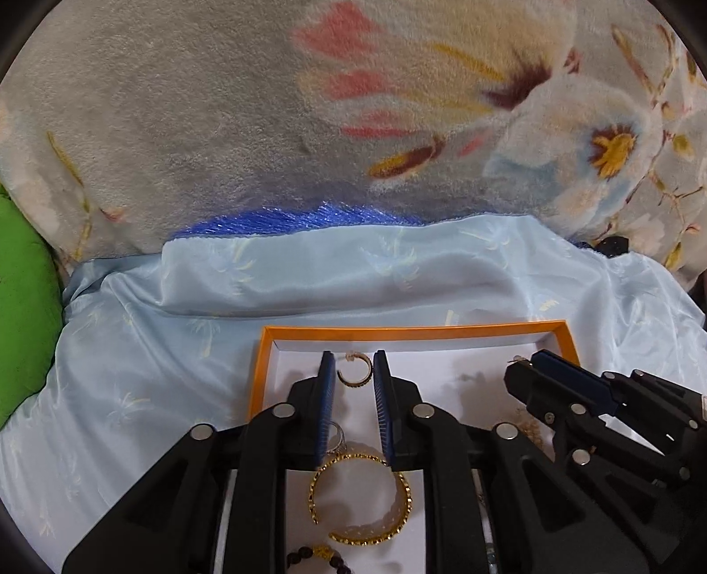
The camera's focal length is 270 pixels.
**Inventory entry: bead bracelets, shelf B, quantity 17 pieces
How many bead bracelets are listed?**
The inventory lists 17 bead bracelets.

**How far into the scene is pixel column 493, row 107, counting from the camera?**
around 13.4 centimeters

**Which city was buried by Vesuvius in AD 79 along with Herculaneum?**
Pompeii

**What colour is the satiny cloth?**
The satiny cloth is light blue.

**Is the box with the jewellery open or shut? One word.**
Open

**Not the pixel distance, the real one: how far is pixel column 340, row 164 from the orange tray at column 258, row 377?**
around 14.7 centimeters

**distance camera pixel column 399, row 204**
around 21.0 centimeters

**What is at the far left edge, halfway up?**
A rounded green object, perhaps a cushion

